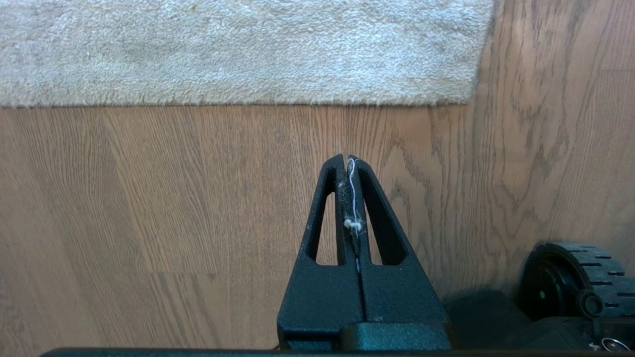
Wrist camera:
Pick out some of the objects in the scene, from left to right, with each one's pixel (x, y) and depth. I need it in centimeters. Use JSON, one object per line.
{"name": "beige rug", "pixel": [53, 52], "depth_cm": 40.6}
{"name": "black rubber wheel", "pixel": [558, 279], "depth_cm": 43.3}

